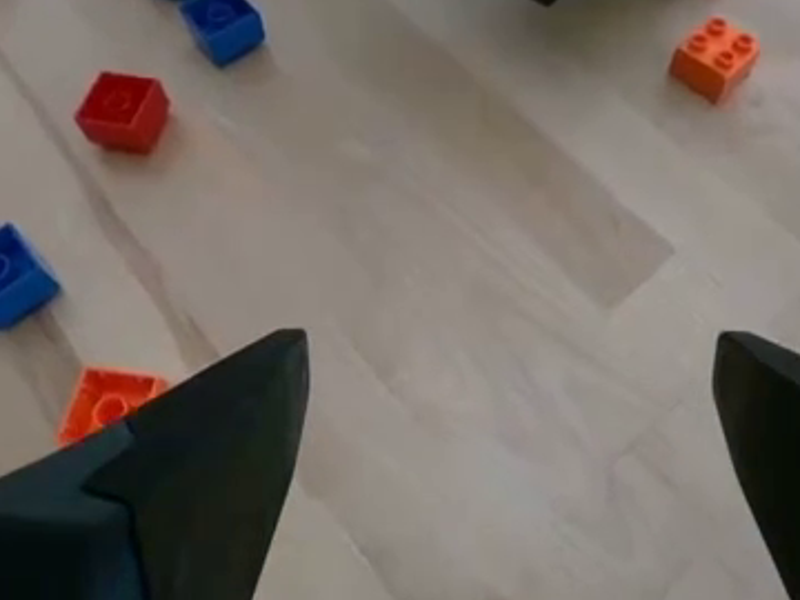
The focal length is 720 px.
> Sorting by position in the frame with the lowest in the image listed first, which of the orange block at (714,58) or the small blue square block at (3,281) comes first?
The small blue square block
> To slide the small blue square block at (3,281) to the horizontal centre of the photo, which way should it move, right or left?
Right
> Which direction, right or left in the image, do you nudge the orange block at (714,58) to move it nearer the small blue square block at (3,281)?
Left
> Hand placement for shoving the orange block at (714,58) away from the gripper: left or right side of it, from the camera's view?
Left
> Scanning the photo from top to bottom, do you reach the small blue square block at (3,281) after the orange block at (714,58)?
Yes
